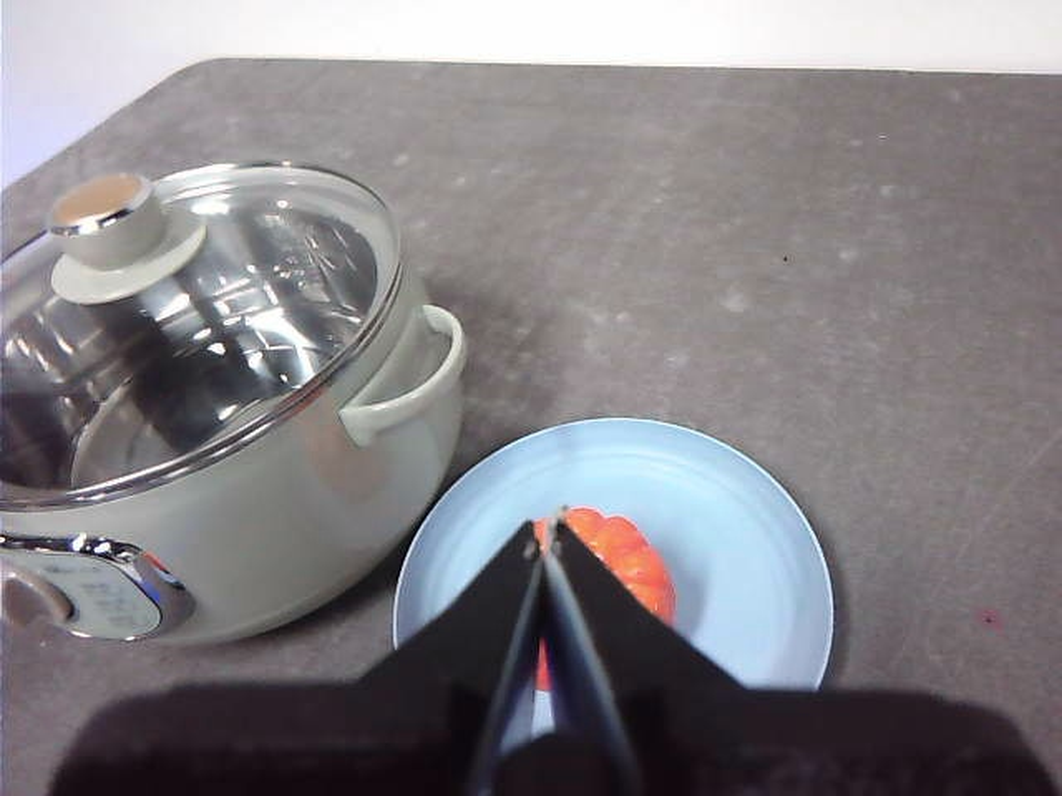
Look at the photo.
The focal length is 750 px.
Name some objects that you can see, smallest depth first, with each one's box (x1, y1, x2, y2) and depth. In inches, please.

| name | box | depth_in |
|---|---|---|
| light blue plate | [393, 420, 833, 688] | 14.2 |
| white electric cooking pot | [0, 164, 466, 642] | 17.8 |

